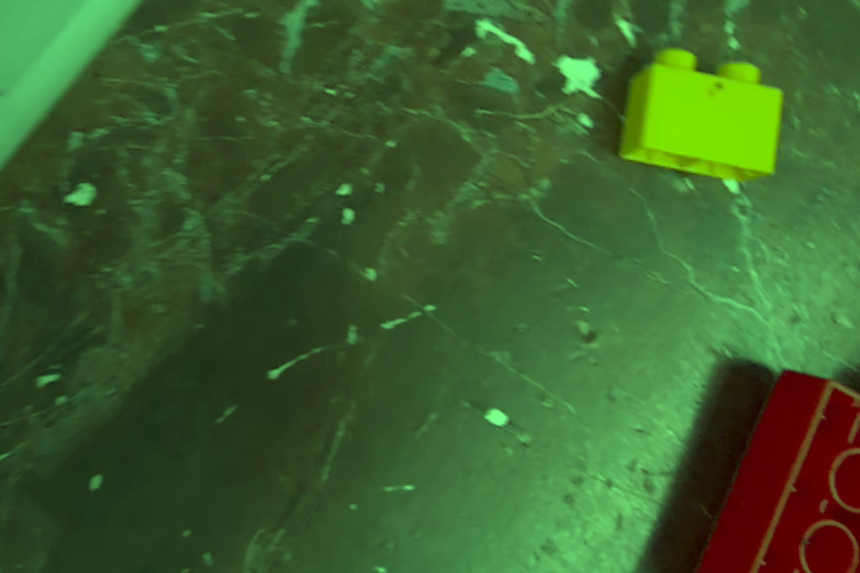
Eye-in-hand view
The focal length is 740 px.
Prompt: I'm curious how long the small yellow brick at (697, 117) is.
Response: 3.5 centimeters

